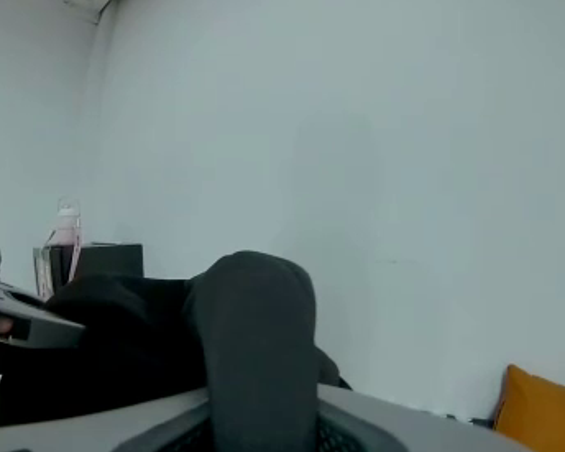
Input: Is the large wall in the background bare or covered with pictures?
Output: Bare
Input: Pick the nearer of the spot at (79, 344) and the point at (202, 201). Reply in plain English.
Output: Closer: the spot at (79, 344)
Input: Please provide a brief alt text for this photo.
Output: Low view of dark shapes before a pale wall
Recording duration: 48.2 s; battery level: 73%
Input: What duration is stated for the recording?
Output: The stated recording duration is 48.2 s.
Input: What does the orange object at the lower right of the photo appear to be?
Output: A cushion
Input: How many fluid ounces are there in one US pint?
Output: 16 US fluid ounces
